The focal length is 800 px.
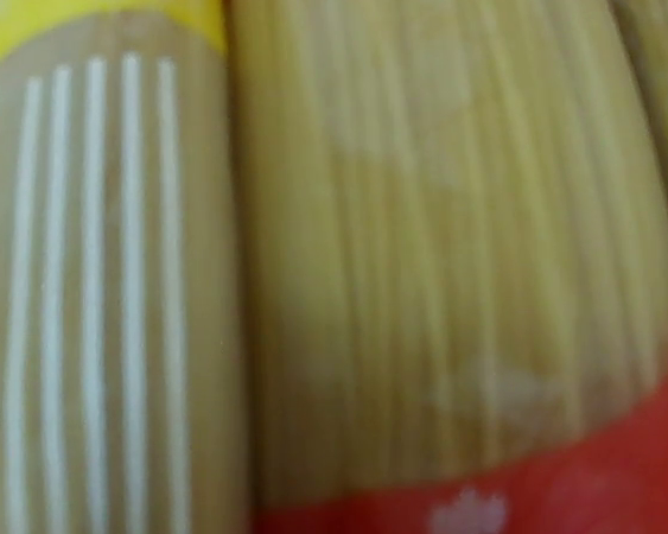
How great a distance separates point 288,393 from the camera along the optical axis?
11.0 centimetres

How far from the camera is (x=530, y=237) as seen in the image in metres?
0.103

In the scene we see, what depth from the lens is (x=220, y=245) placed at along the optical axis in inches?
4.61

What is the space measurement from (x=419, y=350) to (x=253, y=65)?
0.059 m

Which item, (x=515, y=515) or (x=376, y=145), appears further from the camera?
(x=376, y=145)

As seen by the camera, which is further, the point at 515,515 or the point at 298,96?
the point at 298,96

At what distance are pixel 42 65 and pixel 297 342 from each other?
61 mm

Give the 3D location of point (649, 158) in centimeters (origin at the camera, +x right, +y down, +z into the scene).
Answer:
(5.1, -1.8, 11.6)

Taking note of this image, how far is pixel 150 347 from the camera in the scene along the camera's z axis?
10.4cm

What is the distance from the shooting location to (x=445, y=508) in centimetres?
9.2

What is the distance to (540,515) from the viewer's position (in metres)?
0.086

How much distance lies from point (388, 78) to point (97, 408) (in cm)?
6.5

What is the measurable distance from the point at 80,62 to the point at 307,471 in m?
0.072

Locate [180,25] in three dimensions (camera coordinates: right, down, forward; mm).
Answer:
(-24, -41, 127)

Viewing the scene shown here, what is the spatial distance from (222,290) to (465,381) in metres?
0.038

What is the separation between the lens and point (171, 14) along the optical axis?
12.7cm

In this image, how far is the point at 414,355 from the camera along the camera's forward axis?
0.335 ft

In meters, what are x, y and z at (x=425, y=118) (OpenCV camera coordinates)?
(0.014, -0.022, 0.114)

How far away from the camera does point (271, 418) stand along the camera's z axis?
4.37 inches

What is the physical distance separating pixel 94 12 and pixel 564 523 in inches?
4.11

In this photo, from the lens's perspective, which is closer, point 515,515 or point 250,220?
point 515,515
